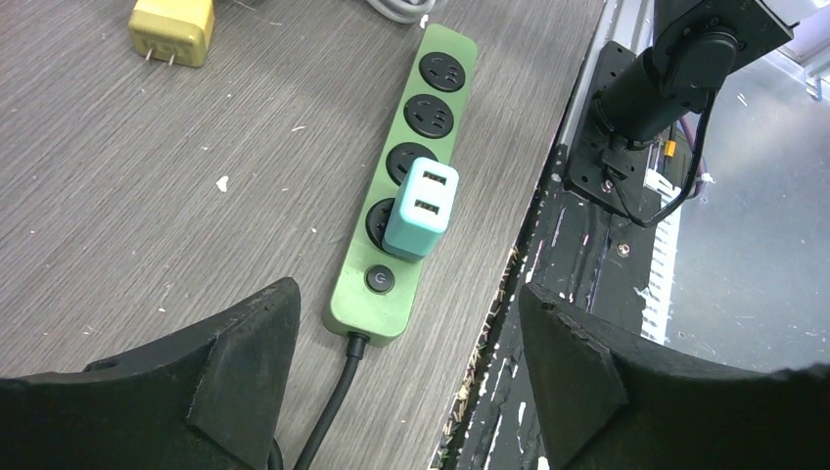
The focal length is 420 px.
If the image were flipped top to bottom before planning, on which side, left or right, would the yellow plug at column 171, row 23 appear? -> Left.
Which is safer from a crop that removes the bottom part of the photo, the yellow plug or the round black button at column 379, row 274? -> The yellow plug.
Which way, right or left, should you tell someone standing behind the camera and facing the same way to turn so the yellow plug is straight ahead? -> Left.
